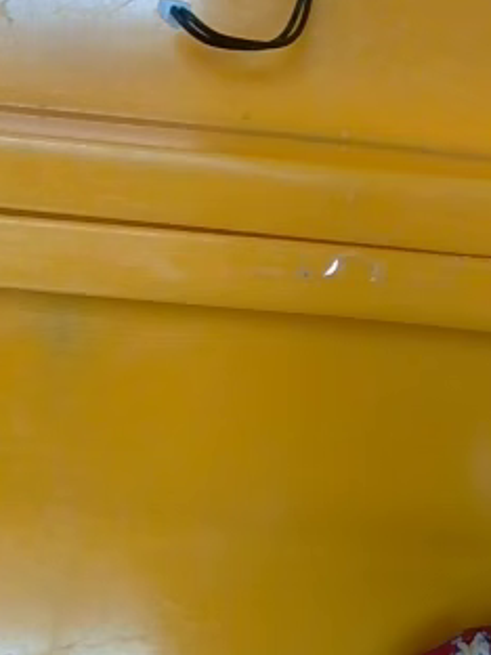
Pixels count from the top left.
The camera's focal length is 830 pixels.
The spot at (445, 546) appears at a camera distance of 25.6 cm.
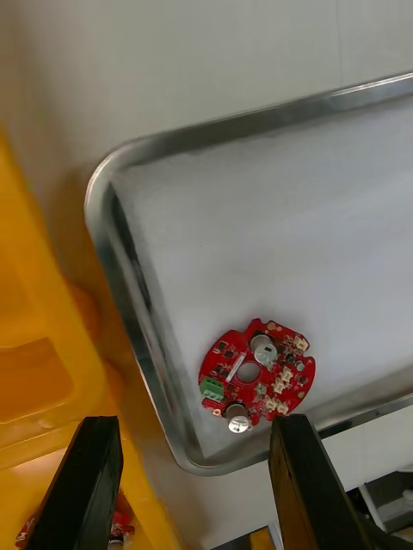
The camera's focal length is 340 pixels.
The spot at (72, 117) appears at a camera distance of 18.7 cm.
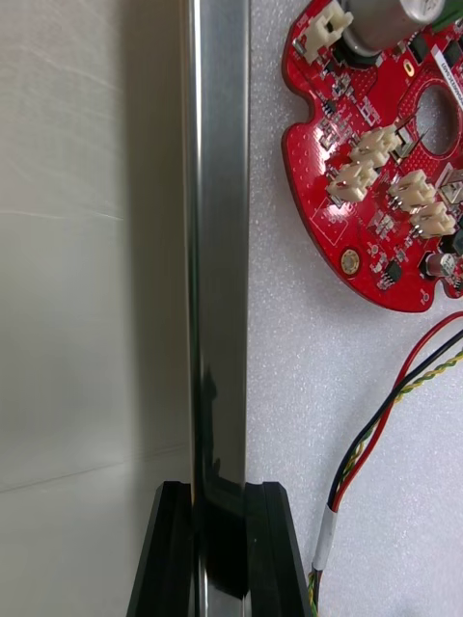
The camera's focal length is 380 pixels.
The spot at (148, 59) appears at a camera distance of 9.1 cm.
